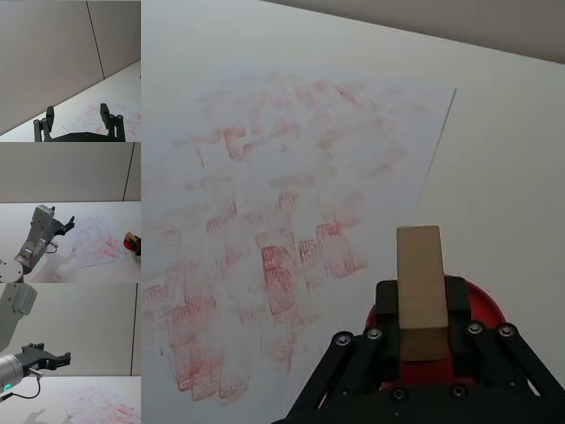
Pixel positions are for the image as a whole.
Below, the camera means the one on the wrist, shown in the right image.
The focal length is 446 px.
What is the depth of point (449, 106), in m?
0.353
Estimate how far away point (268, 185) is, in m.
0.277
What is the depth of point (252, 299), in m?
0.215
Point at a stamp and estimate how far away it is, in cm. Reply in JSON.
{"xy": [422, 292], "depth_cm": 16.3}
